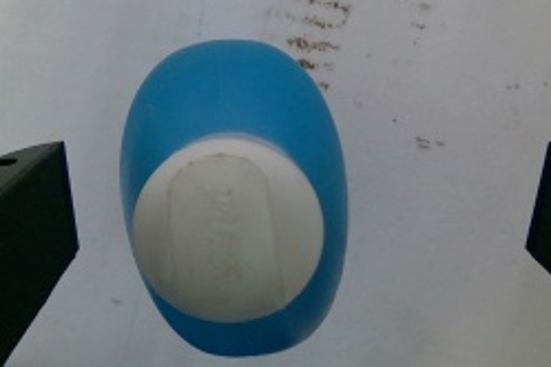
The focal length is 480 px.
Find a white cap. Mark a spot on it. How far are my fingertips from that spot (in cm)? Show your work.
Where the fingertips would meet: at (300, 180), depth ~ 11.4 cm
White cap: at (229, 224), depth ~ 7.2 cm
Ahead = object depth - fingertip depth = 7.2 - 11.4 = -4.2 cm
Right of the fingertips ~ -1.4 cm
Down from the fingertips ~ 0.4 cm
Distance = sqrt(ahead**2 + right**2 + down**2) = sqrt((-4.2)**2 + (-1.4)**2 + 0.4**2) = 4.4 cm
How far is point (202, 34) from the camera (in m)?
0.26
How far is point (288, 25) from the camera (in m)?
0.26
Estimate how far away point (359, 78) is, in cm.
26.5
